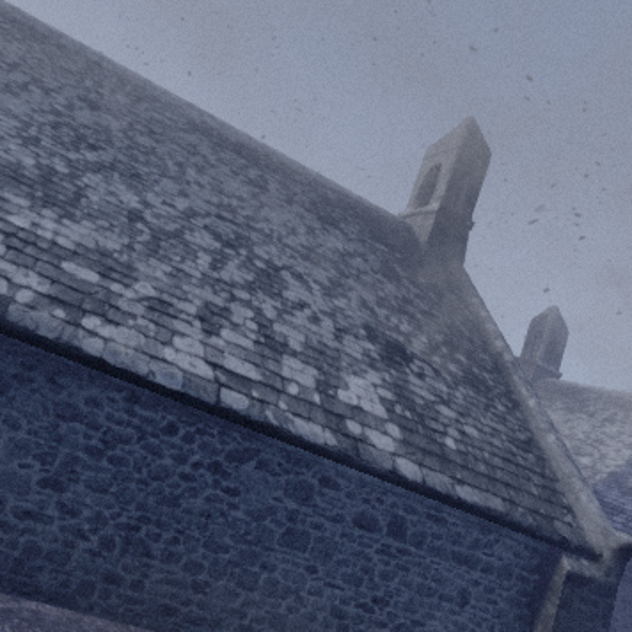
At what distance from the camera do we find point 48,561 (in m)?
7.01

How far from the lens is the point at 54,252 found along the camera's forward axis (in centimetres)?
758

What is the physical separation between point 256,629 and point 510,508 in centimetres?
452

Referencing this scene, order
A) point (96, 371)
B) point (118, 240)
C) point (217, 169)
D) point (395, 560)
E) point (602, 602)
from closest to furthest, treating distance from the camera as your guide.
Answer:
point (96, 371)
point (118, 240)
point (395, 560)
point (602, 602)
point (217, 169)

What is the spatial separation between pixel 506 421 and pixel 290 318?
5119mm

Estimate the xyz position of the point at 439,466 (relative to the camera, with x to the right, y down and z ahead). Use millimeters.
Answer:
(1902, 2308, 9821)

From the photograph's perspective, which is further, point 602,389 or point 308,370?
point 602,389

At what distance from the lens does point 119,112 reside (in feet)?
37.5

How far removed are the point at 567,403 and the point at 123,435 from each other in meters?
26.3

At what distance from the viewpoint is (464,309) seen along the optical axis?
14859 millimetres

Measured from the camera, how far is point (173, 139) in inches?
473

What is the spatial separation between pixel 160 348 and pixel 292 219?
19.1ft

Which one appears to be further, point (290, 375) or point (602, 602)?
point (602, 602)

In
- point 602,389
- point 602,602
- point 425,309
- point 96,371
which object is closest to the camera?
point 96,371

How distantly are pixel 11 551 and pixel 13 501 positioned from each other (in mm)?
566

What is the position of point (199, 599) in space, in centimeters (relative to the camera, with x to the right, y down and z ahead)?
(-157, 364, 791)

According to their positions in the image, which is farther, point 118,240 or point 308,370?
point 308,370

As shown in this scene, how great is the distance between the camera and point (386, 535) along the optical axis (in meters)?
9.19

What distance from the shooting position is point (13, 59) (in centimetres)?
1039

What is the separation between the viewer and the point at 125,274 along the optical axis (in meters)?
8.19

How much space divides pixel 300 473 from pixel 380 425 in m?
1.73

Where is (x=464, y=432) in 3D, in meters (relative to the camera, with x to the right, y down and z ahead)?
(2.58, 1.99, 10.98)

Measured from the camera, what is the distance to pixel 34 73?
1049 cm
